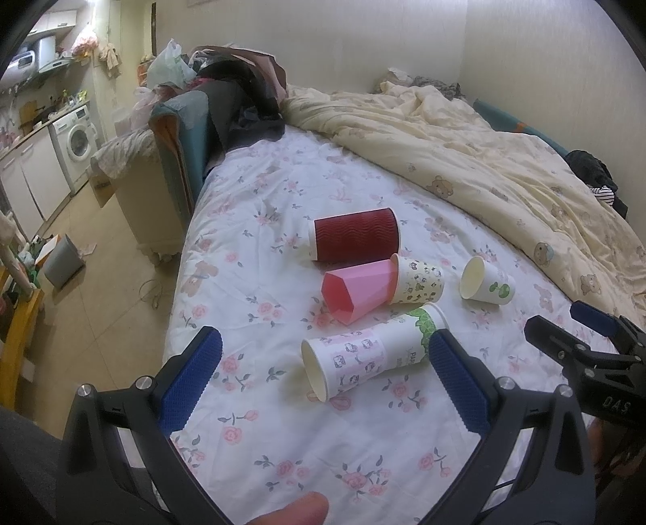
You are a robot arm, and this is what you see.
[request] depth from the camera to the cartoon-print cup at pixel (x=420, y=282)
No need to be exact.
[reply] roughly 12 inches
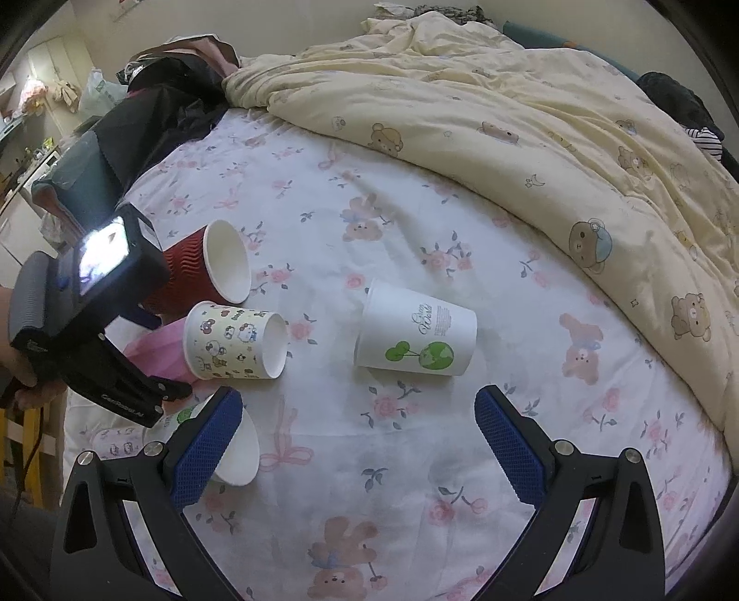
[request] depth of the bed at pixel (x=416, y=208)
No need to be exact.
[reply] roughly 12 inches
